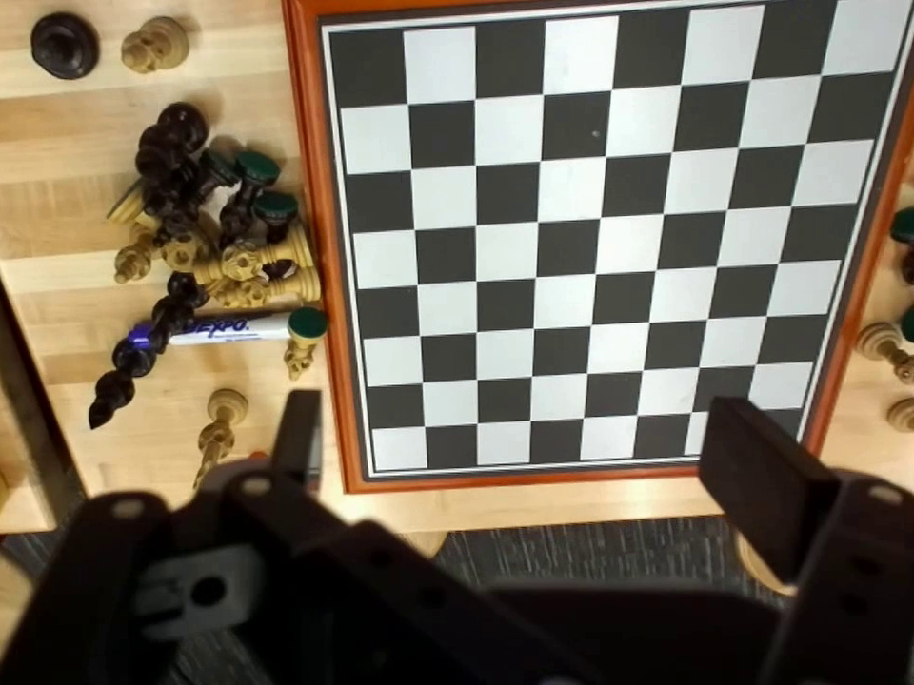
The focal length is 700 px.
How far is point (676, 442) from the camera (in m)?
0.535
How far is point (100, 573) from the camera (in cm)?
9.1
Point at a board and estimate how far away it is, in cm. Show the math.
Pixel: (600, 172)
Edges: (319, 245), (872, 245)
Apparent size = 872 - 319 = 553 px
Physical size ≈ 36.2 cm
Distance = focal length * physical size / apparent size = 700 * 36.2 / 553 = 45.8 cm
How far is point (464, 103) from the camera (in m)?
0.413
